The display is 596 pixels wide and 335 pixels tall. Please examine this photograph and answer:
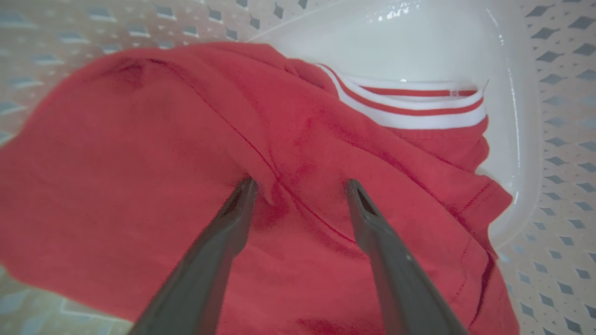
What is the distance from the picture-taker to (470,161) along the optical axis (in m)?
0.137

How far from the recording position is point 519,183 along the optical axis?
0.153 metres

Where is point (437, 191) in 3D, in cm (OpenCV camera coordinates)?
(8.2, 0.9, 13.5)

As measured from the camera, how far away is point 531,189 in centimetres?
14.9

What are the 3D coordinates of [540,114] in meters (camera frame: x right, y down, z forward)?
(0.148, -0.039, 0.132)

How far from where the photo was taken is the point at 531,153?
14.4cm

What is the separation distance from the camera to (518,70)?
0.428 feet

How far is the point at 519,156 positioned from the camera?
0.150m

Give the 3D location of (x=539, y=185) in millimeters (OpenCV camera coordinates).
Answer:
(160, 6, 144)

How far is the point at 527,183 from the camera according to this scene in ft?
0.492

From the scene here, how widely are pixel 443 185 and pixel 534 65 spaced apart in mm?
87

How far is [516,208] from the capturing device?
6.12 inches

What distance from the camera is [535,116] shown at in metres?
0.135

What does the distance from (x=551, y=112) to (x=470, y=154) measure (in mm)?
52
